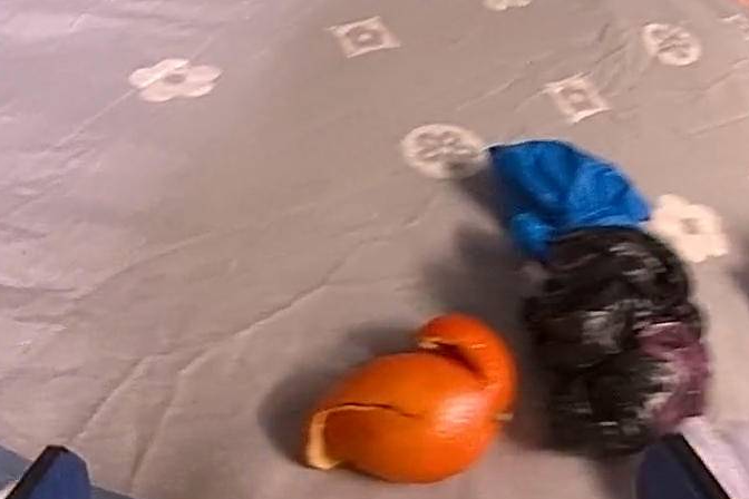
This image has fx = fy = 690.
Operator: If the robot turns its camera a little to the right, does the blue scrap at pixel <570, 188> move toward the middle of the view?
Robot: yes
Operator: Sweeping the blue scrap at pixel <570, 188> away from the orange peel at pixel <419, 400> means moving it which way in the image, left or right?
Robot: right
